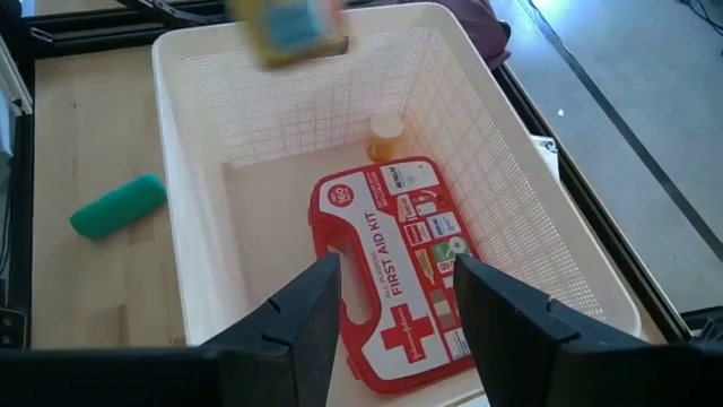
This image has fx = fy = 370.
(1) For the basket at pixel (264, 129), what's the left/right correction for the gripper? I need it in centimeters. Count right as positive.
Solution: -14
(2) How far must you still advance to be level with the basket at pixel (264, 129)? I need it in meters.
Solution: 0.36
